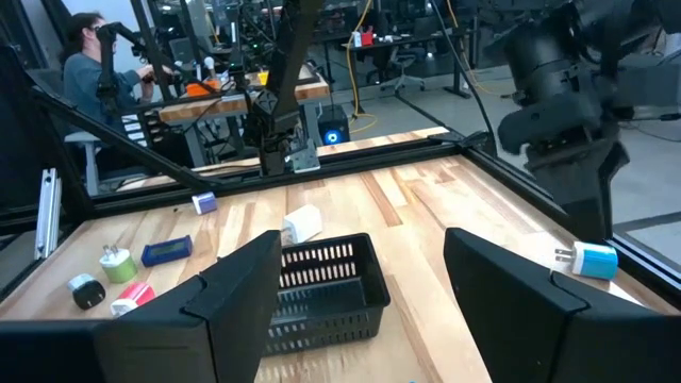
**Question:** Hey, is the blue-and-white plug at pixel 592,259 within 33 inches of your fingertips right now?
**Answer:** Yes

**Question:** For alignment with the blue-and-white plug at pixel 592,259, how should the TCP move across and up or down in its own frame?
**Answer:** Right: 9.8 inches and down: 5.3 inches

